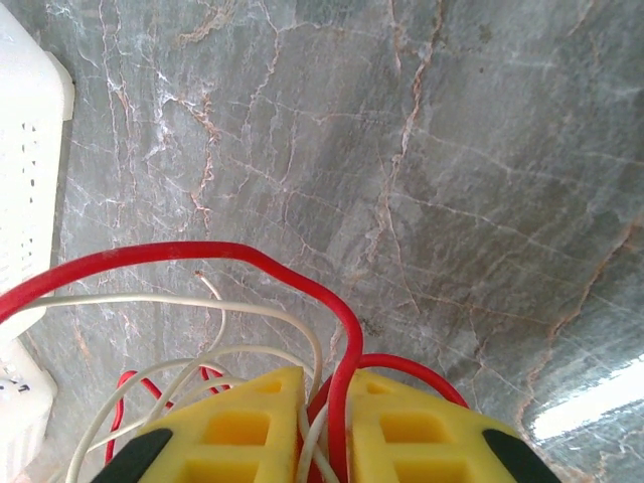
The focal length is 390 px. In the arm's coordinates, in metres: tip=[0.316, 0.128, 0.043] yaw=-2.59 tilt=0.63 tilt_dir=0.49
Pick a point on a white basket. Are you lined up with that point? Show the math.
White basket: at (36, 88)
Where the gripper would land, going straight down: (384, 328)
Gap right in the picture ≈ -0.139 m
Gap up in the picture ≈ 0.062 m
Picture right, in the arm's axes = (cos(yaw), sin(yaw)) = (cos(-2.59), sin(-2.59)) = (-0.852, -0.524)
Picture up, in the arm's axes = (-sin(yaw), cos(yaw)) = (0.524, -0.852)
Move = gap right × picture right + gap up × picture up = -0.139 × (-0.852, -0.524) + 0.062 × (0.524, -0.852) = (0.151, 0.020) m
New position = tip + move = (0.316, 0.128) + (0.151, 0.020) = (0.467, 0.148) m
Length of the move = √(0.151² + 0.020²) = 0.152 m
Lined up (within 0.02 m)? 0.152 ≥ 0.02, so no
